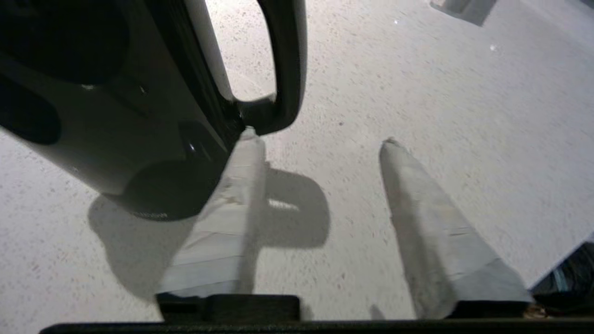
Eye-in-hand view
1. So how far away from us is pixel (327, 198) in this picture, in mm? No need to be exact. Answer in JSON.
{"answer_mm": 282}
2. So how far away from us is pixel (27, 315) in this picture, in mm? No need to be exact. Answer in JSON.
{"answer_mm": 230}
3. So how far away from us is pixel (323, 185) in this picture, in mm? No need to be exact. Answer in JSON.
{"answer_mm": 287}
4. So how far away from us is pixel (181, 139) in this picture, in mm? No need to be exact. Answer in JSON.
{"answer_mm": 169}
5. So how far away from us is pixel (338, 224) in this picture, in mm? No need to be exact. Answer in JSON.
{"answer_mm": 272}
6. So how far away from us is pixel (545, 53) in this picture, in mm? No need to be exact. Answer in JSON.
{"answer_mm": 369}
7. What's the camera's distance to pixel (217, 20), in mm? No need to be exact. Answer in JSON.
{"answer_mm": 366}
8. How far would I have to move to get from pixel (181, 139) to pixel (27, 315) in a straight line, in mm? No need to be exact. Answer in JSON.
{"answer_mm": 204}
